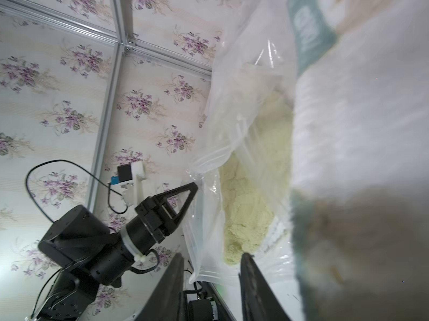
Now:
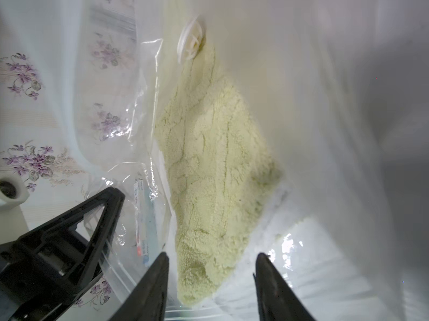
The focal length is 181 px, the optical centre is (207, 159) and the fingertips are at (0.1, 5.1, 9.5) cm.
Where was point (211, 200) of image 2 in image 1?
[250, 207]
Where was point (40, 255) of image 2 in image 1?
[162, 206]
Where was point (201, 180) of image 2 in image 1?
[245, 194]
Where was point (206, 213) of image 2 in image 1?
[246, 215]
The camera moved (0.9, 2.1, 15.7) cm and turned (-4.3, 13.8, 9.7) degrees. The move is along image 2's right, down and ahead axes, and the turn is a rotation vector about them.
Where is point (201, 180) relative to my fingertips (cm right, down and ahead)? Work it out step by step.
In image 1: (245, 194)
Lens distortion: small
Without the rotation = (245, 194) rotated by (4.3, -13.8, -9.7) degrees = (205, 176)
Shift in x = 205 − 201 = 4 px, too small to triangulate
Depth ≈ 18.1 cm
Right of the camera = (x − centre x) × depth ÷ focal length = (201 − 207) × 18.1 ÷ 181 = -0.6 cm
Down from the camera = (y − centre y) × depth ÷ focal length = (180 − 159) × 18.1 ÷ 181 = 2.1 cm
From the fingertips = (right, down, depth) − fingertips = (-0.6, 2.1, 18.1) − (0.1, 5.1, 9.5) = (-0.7, -3.0, 8.6) cm
If I closed now, would that point be between the fingertips? no
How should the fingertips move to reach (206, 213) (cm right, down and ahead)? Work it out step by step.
In image 1: (246, 215)
Lens distortion: small, but non-square pixels can throw off triangulation
Depth ≈ 17.2 cm
Right of the camera ≈ -0.1 cm
Down from the camera ≈ 4.8 cm
From the fingertips = (right, down, depth) − fingertips = (-0.1, 4.8, 17.2) − (0.1, 5.1, 9.5) = (-0.2, -0.3, 7.7) cm
If I closed now, would that point be between the fingertips? no
